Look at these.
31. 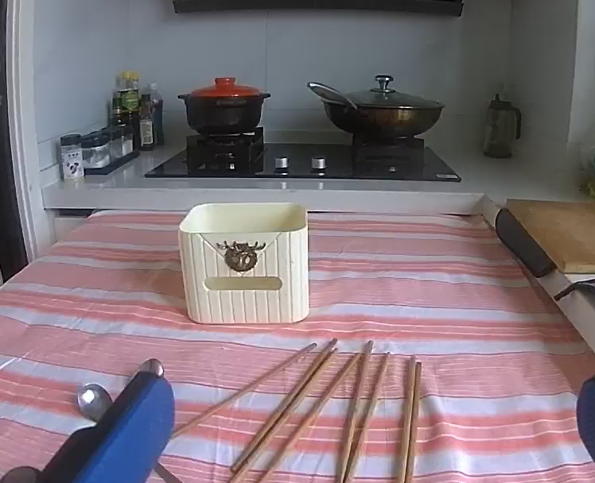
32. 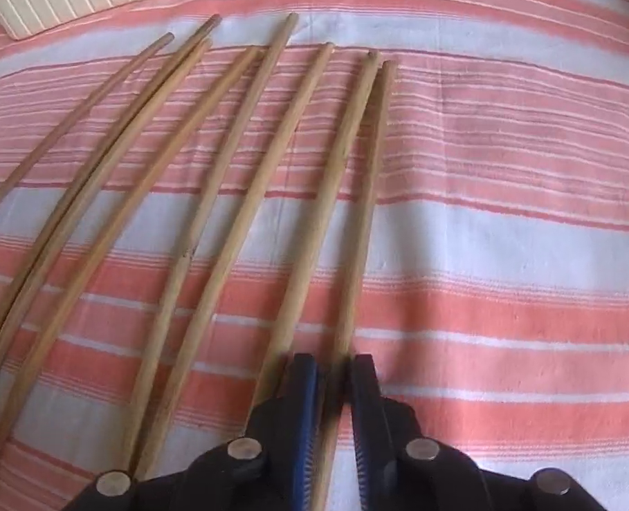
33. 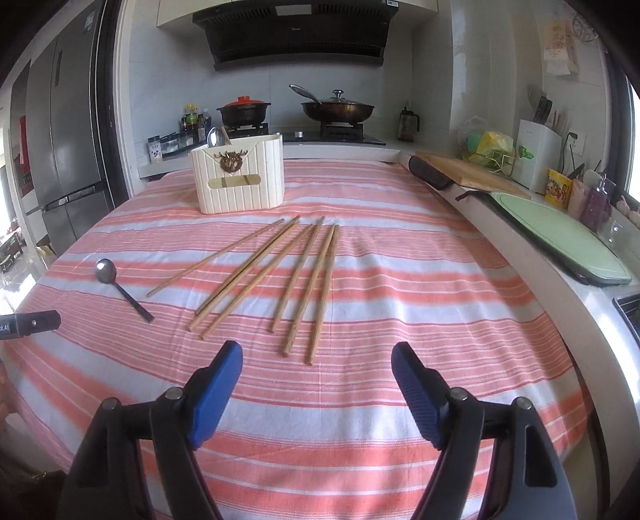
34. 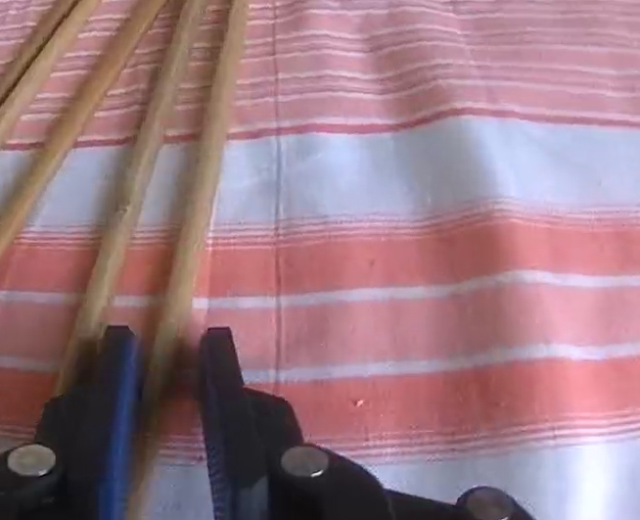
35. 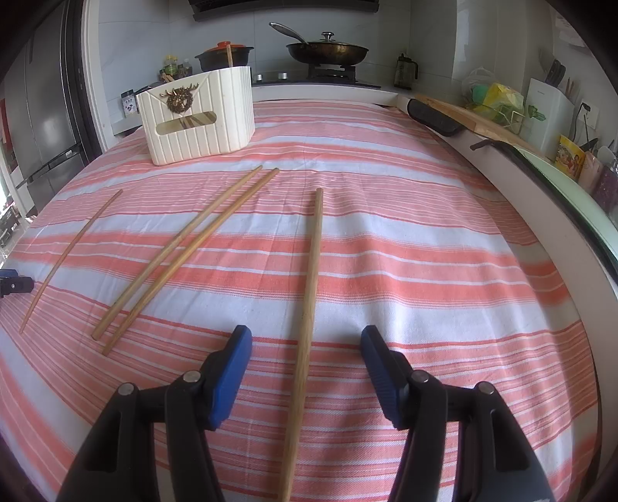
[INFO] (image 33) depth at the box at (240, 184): 15.4 inches
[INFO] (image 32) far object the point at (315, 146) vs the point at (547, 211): the point at (315, 146)
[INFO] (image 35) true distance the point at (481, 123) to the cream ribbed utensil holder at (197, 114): 17.1 inches
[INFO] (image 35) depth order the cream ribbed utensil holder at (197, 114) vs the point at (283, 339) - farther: the cream ribbed utensil holder at (197, 114)
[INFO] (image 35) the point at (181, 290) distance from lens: 5.5 inches
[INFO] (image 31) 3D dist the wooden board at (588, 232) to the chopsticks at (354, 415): 20.3 inches
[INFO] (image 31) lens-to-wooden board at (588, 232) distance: 27.3 inches
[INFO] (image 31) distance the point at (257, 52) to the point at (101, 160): 24.3 inches
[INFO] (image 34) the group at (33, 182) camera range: 5.7 inches
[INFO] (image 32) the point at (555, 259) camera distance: 5.1 inches
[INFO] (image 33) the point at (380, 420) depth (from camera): 5.6 inches
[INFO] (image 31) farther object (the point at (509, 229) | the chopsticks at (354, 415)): the point at (509, 229)
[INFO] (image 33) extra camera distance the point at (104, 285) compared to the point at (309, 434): 4.6 inches
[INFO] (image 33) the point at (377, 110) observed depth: 43.4 inches
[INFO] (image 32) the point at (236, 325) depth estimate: 5.3 inches
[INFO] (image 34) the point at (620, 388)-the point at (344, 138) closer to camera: the point at (620, 388)
